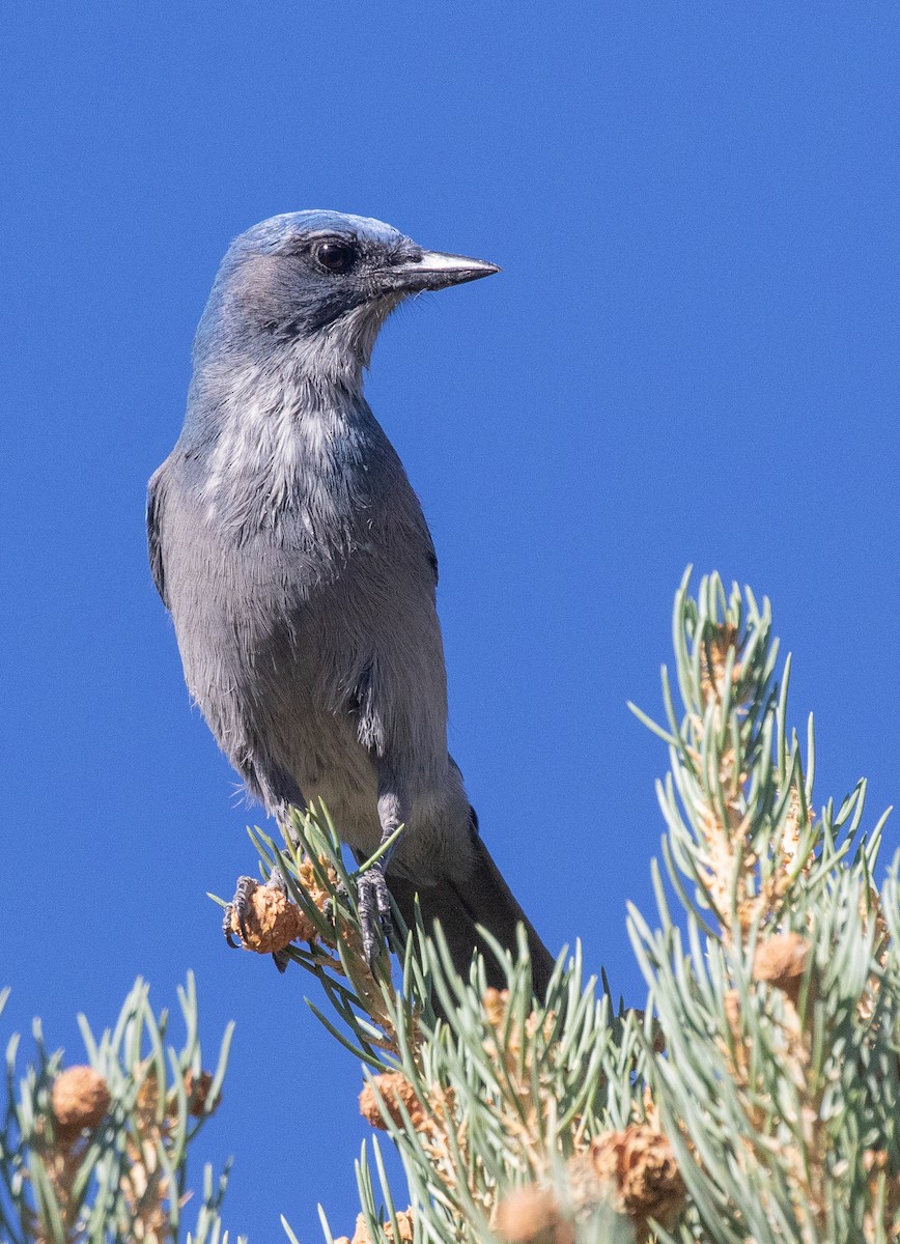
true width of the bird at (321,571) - 5.4 centimetres
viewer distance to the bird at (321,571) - 39.5 centimetres
